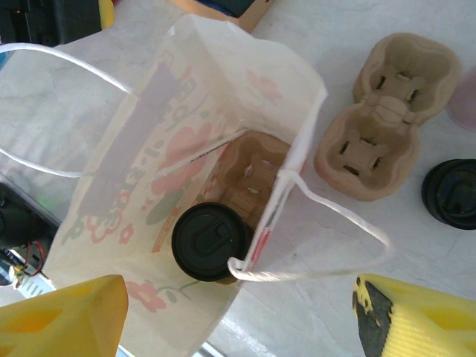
### Someone named the side of the brown pulp carrier at (252, 173) that the loose black lid at (453, 193) is on and got it wrong. Which side did they name, left or right? Answer in JSON.
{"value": "left"}

### If the robot collected items in top-down order as shown in the photo, which of the brown pulp carrier at (252, 173) or the takeout coffee at (210, 241) would be collected later? Answer in JSON.
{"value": "the takeout coffee"}

### Which side of the loose black lid at (453, 193), left or right in the camera view, faces away from the takeout coffee at (210, 241)? Answer in JSON.
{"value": "right"}

